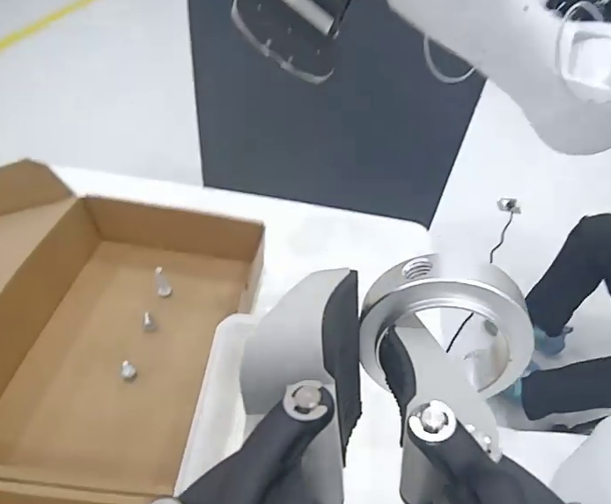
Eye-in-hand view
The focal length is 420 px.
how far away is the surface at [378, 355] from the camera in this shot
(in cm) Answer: About 12.0 cm.
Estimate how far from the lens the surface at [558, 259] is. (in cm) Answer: About 116.3 cm.
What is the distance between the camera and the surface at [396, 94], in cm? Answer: About 116.1 cm.
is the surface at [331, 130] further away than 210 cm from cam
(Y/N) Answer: N.
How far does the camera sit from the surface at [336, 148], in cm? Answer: About 129.6 cm.
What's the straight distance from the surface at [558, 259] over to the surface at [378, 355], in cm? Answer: About 127.3 cm.
